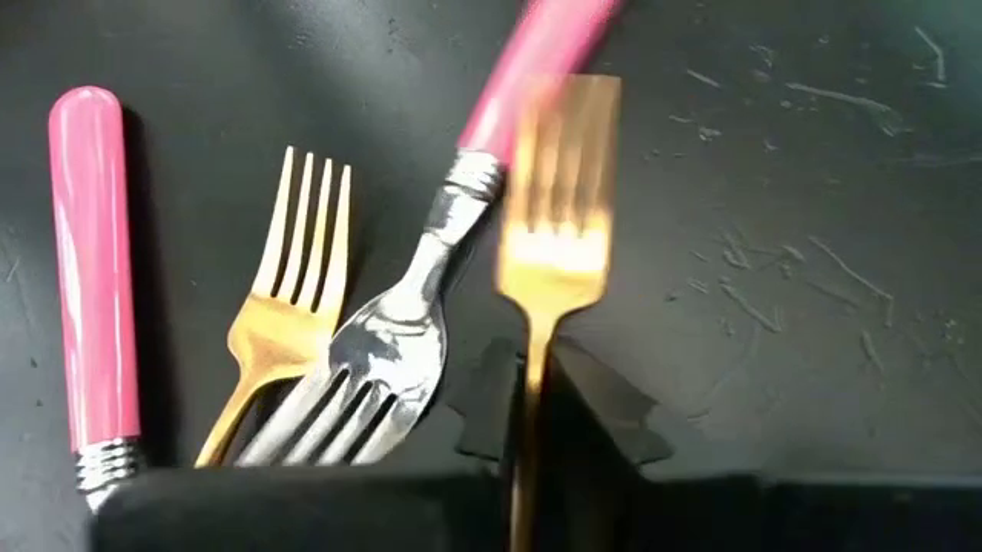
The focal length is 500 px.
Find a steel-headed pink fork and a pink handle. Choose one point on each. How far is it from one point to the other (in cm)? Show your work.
Steel-headed pink fork: at (404, 345), depth ~ 10.6 cm
Pink handle: at (92, 276), depth ~ 11.4 cm
Difference in the image plane ~ 7.6 cm
Depth difference = 11.4 - 10.6 = 0.8 cm
Distance = sqrt(difference in the image plane**2 + depth difference**2) = sqrt(7.6**2 + 0.8**2) = 7.6 cm
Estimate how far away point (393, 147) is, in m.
0.121
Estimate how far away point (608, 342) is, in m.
0.105
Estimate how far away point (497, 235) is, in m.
0.112
